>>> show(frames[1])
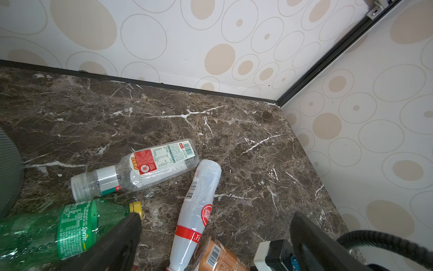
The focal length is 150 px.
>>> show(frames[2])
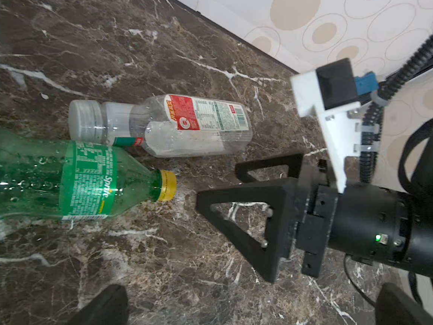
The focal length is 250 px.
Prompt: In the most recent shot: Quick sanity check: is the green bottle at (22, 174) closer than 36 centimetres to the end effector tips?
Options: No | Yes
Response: Yes

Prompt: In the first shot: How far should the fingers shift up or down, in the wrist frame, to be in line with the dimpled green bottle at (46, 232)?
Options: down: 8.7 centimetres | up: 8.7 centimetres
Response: down: 8.7 centimetres

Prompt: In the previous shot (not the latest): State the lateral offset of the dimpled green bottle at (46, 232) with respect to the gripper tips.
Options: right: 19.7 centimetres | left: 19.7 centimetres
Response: left: 19.7 centimetres

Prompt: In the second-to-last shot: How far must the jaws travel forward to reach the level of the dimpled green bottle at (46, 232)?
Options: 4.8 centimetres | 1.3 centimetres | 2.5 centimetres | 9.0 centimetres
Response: 4.8 centimetres

